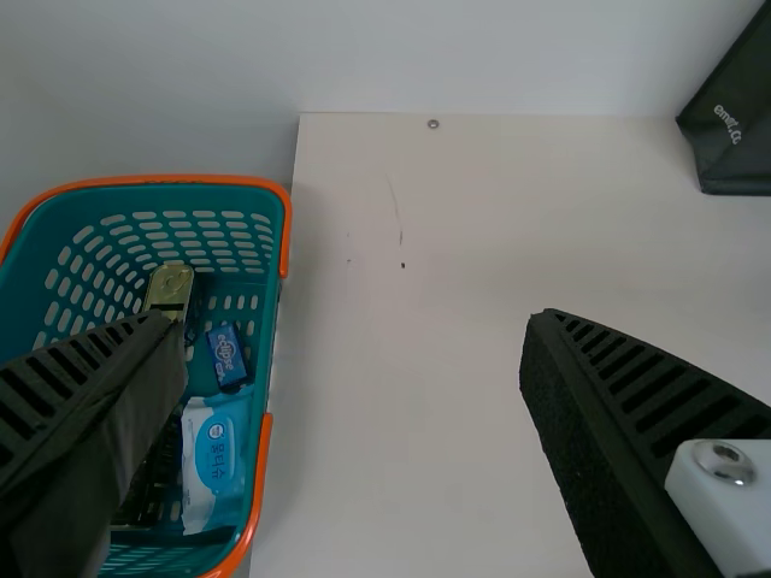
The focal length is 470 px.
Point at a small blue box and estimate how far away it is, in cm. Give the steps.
Position in the image: (223, 337)
Endpoints: (213, 360), (242, 352)
Span in the image = √((242 − 213)² + (360 − 352)²) = 30 px
Actual span ≈ 3.6 cm
Depth = focal length × actual span ÷ span in the image = 470 × 3.6 ÷ 30 = 56.4 cm
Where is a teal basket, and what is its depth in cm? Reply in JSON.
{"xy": [81, 259], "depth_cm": 51.4}
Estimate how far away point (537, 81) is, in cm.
55.2
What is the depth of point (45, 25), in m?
0.48
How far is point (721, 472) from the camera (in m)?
0.06
